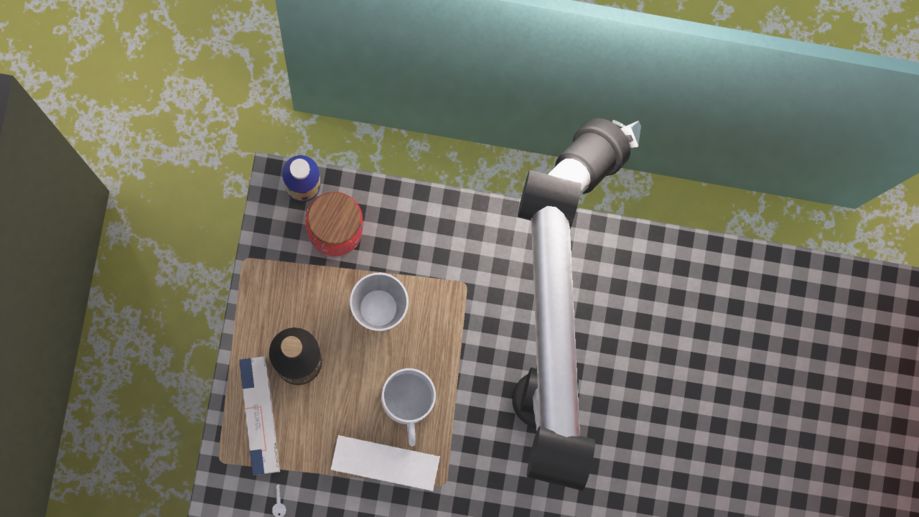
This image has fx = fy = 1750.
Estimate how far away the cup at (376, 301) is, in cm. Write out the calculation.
Actual size ≈ 9.2 cm
Opposite edges: (350, 301), (408, 301)
Apparent size = 408 − 350 = 58 px
Depth = focal length × actual size / apparent size = 1750 × 9.2 / 58 = 277.6 cm
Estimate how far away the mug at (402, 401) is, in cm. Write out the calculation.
Actual size ≈ 8.2 cm
Opposite edges: (382, 392), (428, 414)
Apparent size = √((428 − 382)² + (414 − 392)²) = 51 px
Depth = focal length × actual size / apparent size = 1750 × 8.2 / 51 = 281.4 cm
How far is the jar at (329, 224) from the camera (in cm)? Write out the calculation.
Actual size ≈ 8.7 cm
Opposite edges: (306, 224), (362, 224)
Apparent size = 362 − 306 = 56 px
Depth = focal length × actual size / apparent size = 1750 × 8.7 / 56 = 271.9 cm
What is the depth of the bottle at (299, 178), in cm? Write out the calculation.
Actual size ≈ 5.7 cm
Opposite edges: (283, 178), (319, 178)
Apparent size = 319 − 283 = 36 px
Depth = focal length × actual size / apparent size = 1750 × 5.7 / 36 = 277.1 cm
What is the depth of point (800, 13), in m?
3.782
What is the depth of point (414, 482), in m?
2.767
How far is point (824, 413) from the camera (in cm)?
285.3
